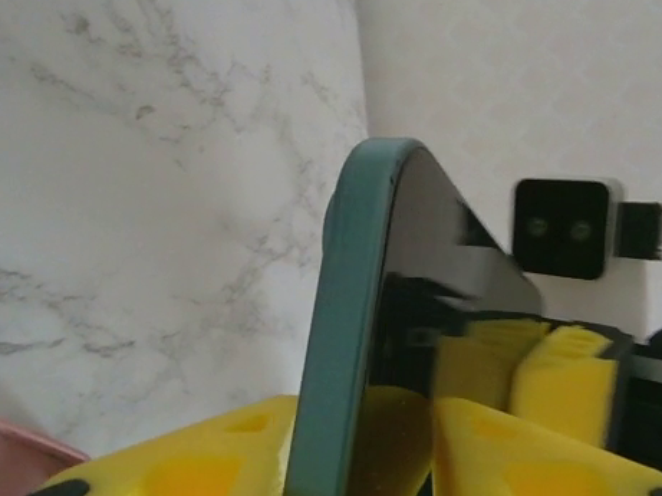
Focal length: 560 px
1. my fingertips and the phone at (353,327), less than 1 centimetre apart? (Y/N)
N
